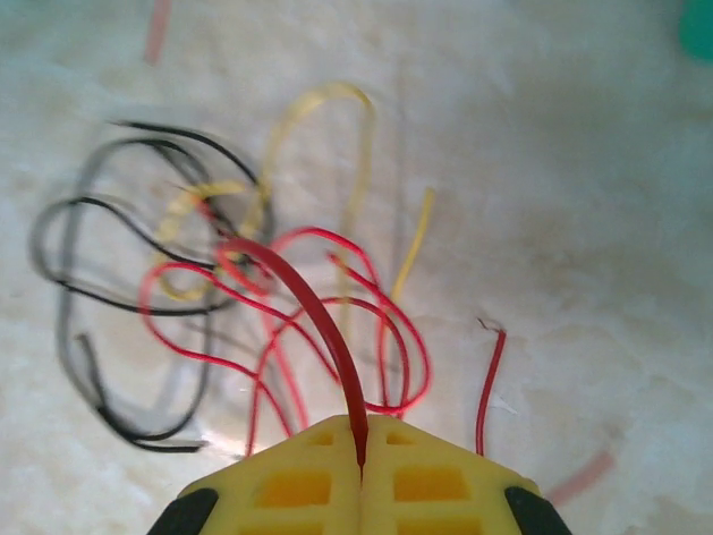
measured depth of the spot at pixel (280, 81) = 23.7 cm.
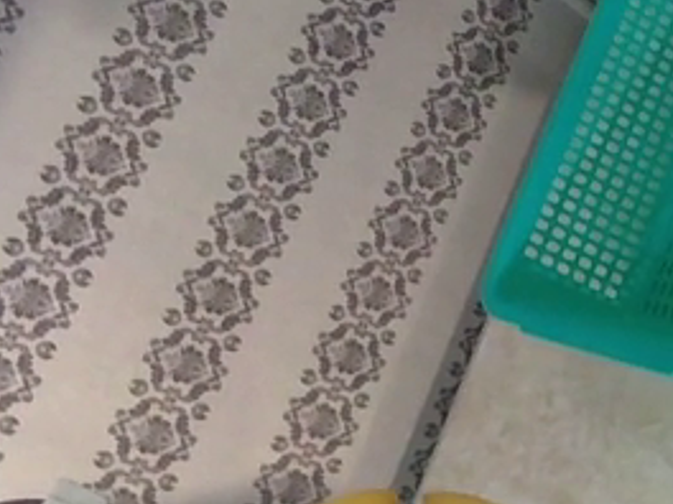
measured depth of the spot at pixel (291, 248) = 85.5 cm.
